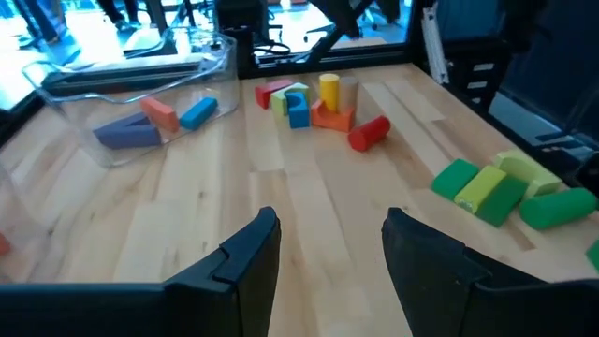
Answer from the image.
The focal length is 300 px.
Q1. Suppose a pointer is wrongly resting on the block at (265, 89) instead of the green cylinder at (549, 210). To fix it, should it slide right or left in the picture?
A1. Right.

Q2. If the gripper ignored the item closer to the image's top edge, which of the green cylinder at (549, 210) or the block at (265, 89) would it pick?
A2. The green cylinder.

Q3. Suppose the image were accidentally flipped top-to-bottom. On which side of centre would the green cylinder at (549, 210) then be, right or left?
A3. Right.

Q4. If a depth cutoff kept only the closer of the block at (265, 89) and the green cylinder at (549, 210), would the block at (265, 89) be kept?
A4. No.

Q5. To get the block at (265, 89) farther from the gripper, should someone slide it left or right in the camera image?
A5. Left.

